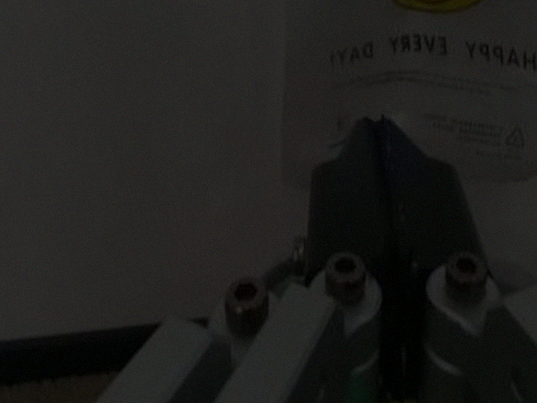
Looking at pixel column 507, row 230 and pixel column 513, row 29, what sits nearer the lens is pixel column 513, row 29.
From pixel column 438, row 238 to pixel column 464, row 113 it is forty-three centimetres.
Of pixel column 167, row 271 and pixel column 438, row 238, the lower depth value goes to pixel column 438, row 238.
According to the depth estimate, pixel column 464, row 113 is forty-eight centimetres from the camera.
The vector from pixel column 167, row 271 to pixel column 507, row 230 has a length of forty-two centimetres.
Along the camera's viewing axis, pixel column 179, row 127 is fifty-one centimetres out.
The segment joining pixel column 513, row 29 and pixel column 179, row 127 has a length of thirty-four centimetres.
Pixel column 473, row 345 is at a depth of eight centimetres.
